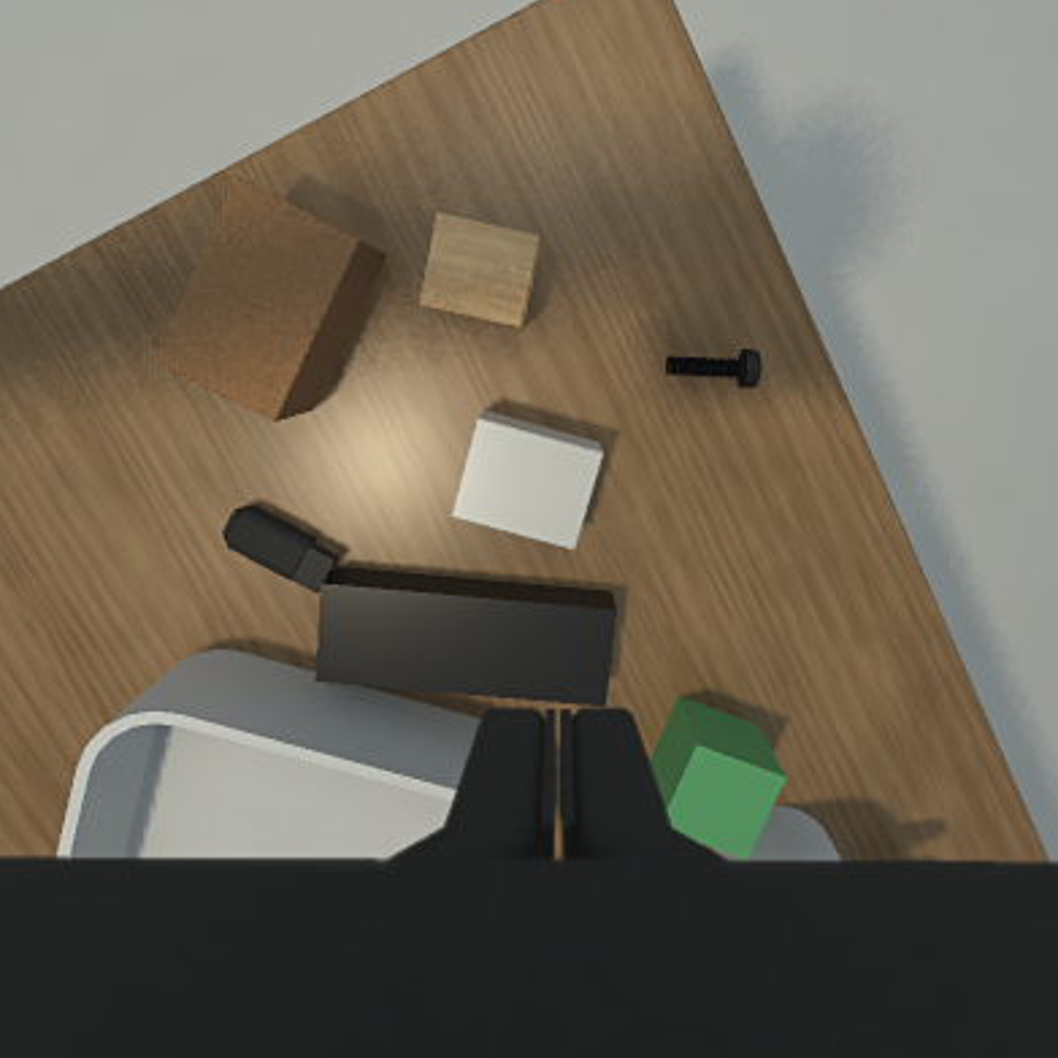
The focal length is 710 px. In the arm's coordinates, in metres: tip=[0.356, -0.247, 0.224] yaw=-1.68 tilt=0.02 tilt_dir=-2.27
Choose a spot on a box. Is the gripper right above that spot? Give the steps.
Box: at (529, 480)
Going straight down, the gripper lands at: (550, 470)
Error right in the picture ≈ -0.010 m
Error up in the picture ≈ -0.004 m
Picture right, in the arm's axes = (cos(yaw), sin(yaw)) = (cos(-1.68), sin(-1.68)) = (-0.109, -0.994)
Picture up, in the arm's axes = (-sin(yaw), cos(yaw)) = (0.994, -0.109)
Move = error right × picture right + error up × picture up = -0.010 × (-0.109, -0.994) + (-0.004) × (0.994, -0.109) = (-0.003, 0.010) m
Goal = tip + move = (0.356, -0.247) + (-0.003, 0.010) = (0.353, -0.237) m
Distance to move = √((-0.003)² + 0.010²) = 0.010 m
Lined up (within 0.02 m)? 0.010 < 0.02, so yes
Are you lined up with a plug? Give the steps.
Plug: at (280, 547)
Going straight down, the gripper lands at: (550, 470)
Error right in the picture ≈ -0.135 m
Error up in the picture ≈ -0.042 m
Picture right, in the arm's axes = (cos(yaw), sin(yaw)) = (cos(-1.68), sin(-1.68)) = (-0.109, -0.994)
Picture up, in the arm's axes = (-sin(yaw), cos(yaw)) = (0.994, -0.109)
Move = error right × picture right + error up × picture up = -0.135 × (-0.109, -0.994) + (-0.042) × (0.994, -0.109) = (-0.027, 0.139) m
Goal = tip + move = (0.356, -0.247) + (-0.027, 0.139) = (0.329, -0.108) m
Distance to move = √((-0.027)² + 0.139²) = 0.142 m
Lined up (within 0.02 m)? 0.142 ≥ 0.02, so no
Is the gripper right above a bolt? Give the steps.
Bolt: at (718, 366)
Going straight down, the gripper lands at: (550, 470)
Error right in the picture ≈ 0.082 m
Error up in the picture ≈ 0.047 m
Picture right, in the arm's axes = (cos(yaw), sin(yaw)) = (cos(-1.68), sin(-1.68)) = (-0.109, -0.994)
Picture up, in the arm's axes = (-sin(yaw), cos(yaw)) = (0.994, -0.109)
Move = error right × picture right + error up × picture up = 0.082 × (-0.109, -0.994) + 0.047 × (0.994, -0.109) = (0.038, -0.087) m
Goal = tip + move = (0.356, -0.247) + (0.038, -0.087) = (0.394, -0.334) m
Distance to move = √(0.038² + (-0.087)²) = 0.095 m
Lined up (within 0.02 m)? 0.095 ≥ 0.02, so no
